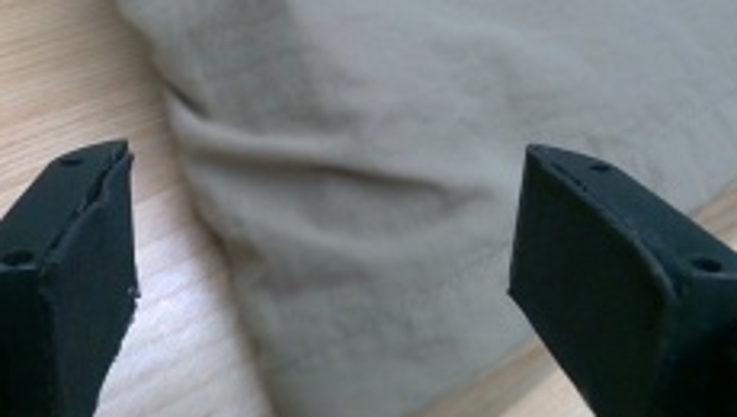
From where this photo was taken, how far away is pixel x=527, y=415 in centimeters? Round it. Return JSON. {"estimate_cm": 16}
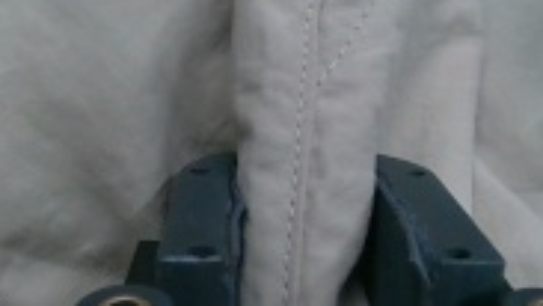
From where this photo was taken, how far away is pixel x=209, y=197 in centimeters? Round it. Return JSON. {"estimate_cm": 9}
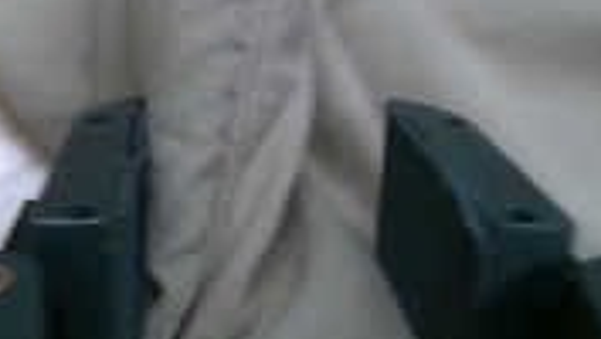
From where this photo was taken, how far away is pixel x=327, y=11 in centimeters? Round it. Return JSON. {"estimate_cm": 13}
